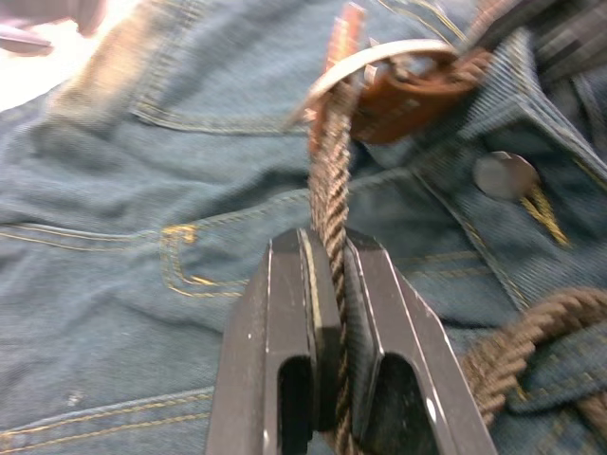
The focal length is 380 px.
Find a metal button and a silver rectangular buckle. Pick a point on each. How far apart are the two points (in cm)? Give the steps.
Metal button: pixel (503, 173), depth: about 11.4 cm
Silver rectangular buckle: pixel (379, 62), depth: about 8.9 cm
Difference across the image: about 4.9 cm
Depth difference = 11.4 - 8.9 = 2.5 cm
Distance = sqrt(difference across the image^2 + depth difference^2) = sqrt(4.9^2 + 2.5^2) = 5.5 cm
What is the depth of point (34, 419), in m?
0.152
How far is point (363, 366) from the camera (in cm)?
6.1
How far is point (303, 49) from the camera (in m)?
0.238
